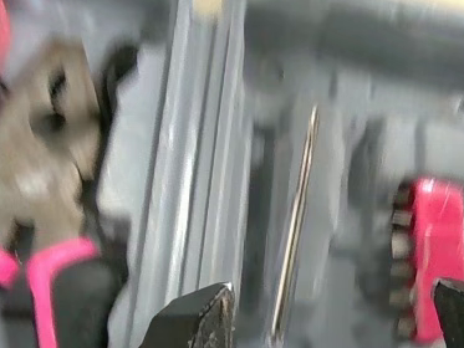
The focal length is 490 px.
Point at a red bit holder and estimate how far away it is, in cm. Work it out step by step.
Location: (431, 220)
Edges: (428, 342), (433, 178)
Span in the image = sqrt((433 - 428)^2 + (342 - 178)^2) = 164 px
Physical span: about 4.8 cm
Depth = focal length * physical span / span in the image = 490 * 4.8 / 164 = 14.3 cm
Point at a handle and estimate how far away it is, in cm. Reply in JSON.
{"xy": [77, 285], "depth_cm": 11.9}
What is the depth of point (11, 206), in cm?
12.3
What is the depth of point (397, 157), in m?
0.146
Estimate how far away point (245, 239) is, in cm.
13.7
